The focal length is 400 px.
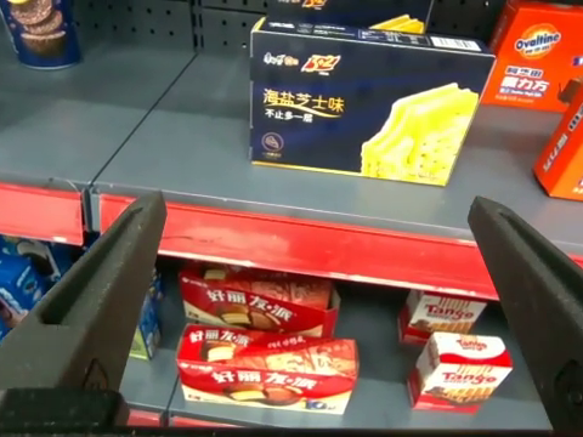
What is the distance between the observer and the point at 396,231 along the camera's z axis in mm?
304

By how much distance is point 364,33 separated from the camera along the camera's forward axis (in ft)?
0.95

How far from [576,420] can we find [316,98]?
26.3 centimetres

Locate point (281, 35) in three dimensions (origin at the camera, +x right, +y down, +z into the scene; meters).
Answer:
(-0.007, -0.126, 0.274)

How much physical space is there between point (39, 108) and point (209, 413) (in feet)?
1.48

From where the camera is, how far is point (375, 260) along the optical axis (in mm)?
302

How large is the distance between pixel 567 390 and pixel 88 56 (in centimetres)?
55.2

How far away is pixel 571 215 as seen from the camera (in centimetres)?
32.2

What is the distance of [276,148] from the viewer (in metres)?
0.33

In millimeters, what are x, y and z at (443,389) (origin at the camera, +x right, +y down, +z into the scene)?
(224, 250, 581)

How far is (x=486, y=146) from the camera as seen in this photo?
15.87 inches

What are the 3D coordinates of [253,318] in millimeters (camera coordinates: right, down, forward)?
(-61, 161, 642)

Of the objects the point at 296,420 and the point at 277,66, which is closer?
the point at 277,66

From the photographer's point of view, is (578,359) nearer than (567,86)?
Yes

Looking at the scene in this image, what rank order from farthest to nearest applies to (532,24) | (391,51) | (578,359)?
(532,24)
(391,51)
(578,359)

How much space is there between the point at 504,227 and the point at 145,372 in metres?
0.62

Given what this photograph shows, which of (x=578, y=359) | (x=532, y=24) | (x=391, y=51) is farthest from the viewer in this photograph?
(x=532, y=24)

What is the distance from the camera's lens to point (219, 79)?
457 mm

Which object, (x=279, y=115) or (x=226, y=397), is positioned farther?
(x=226, y=397)

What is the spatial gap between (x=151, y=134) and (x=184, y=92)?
0.09m

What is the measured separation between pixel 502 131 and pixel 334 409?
0.44 m

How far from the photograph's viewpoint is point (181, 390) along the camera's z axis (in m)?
0.60

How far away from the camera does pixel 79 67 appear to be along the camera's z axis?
456mm
